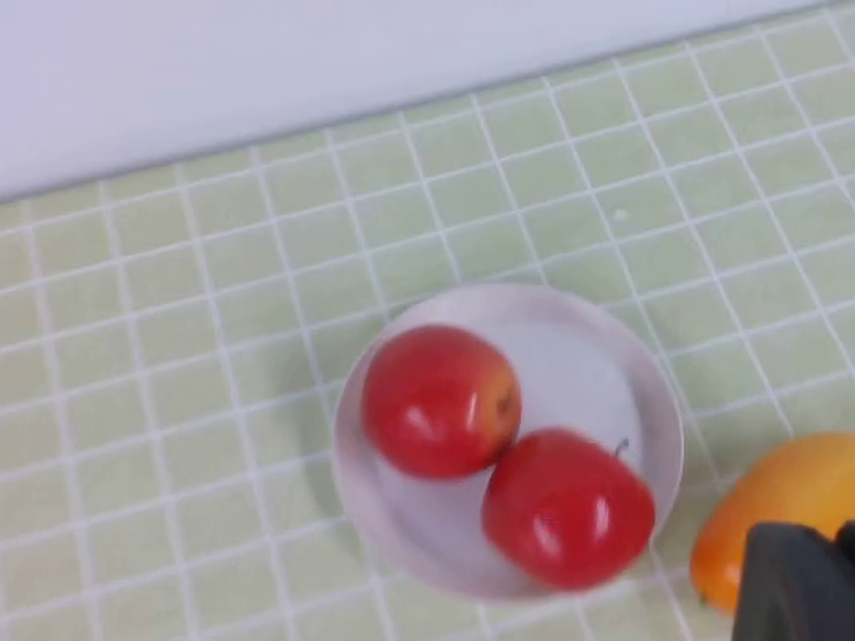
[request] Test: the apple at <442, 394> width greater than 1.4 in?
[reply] Yes.
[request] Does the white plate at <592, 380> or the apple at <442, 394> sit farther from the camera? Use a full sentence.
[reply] Out of the white plate at <592, 380> and the apple at <442, 394>, the one further from the camera is the white plate.
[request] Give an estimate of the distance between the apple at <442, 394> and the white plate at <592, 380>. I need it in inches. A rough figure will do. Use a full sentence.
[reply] Between the apple at <442, 394> and the white plate at <592, 380>, the distance is 5 in.
